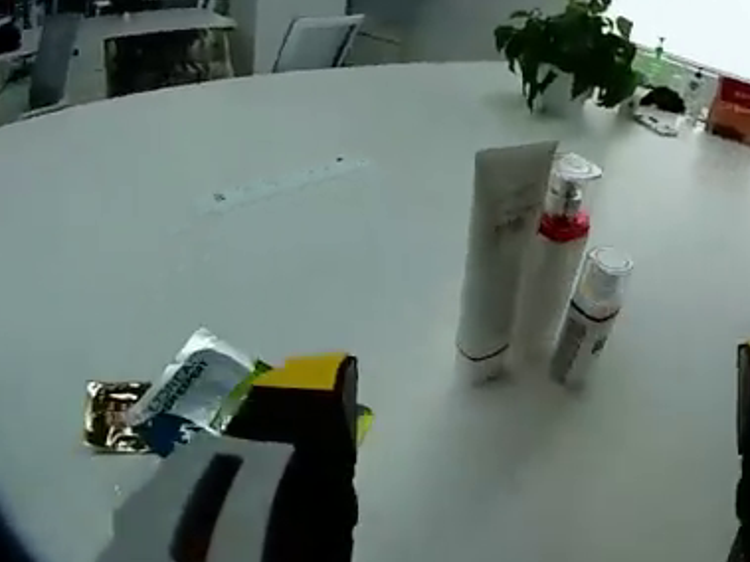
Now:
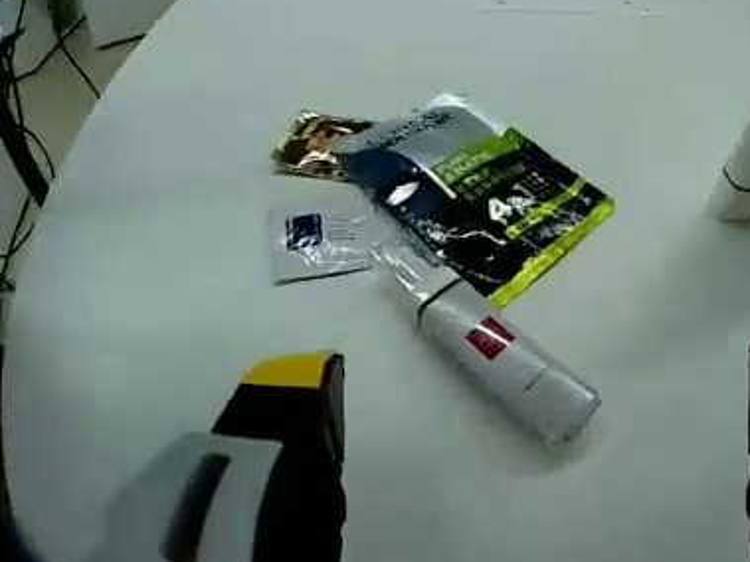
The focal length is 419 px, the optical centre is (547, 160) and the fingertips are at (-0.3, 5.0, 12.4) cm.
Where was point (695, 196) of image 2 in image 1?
[442, 369]
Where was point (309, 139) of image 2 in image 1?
[105, 414]
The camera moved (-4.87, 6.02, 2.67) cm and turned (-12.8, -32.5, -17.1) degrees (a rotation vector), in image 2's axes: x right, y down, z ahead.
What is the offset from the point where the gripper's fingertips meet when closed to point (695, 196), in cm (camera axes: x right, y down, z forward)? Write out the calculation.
Same point in image 1: (442, 369)
Lens distortion: too large to triangulate
Estimated depth ≈ 29.4 cm
Right of the camera ≈ 10.9 cm
Down from the camera ≈ 2.6 cm
From the fingertips = (right, down, depth) - fingertips = (10.9, 2.6, 29.4) - (-0.3, 5.0, 12.4) = (11.2, -2.4, 17.0) cm
Between the fingers? no
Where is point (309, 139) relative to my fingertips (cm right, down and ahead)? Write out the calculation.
Same point in image 1: (105, 414)
Lens distortion: too large to triangulate
Estimated depth ≈ 26.2 cm
Right of the camera ≈ -16.8 cm
Down from the camera ≈ -1.5 cm
From the fingertips = (right, down, depth) - fingertips = (-16.8, -1.5, 26.2) - (-0.3, 5.0, 12.4) = (-16.5, -6.5, 13.8) cm
Between the fingers? no
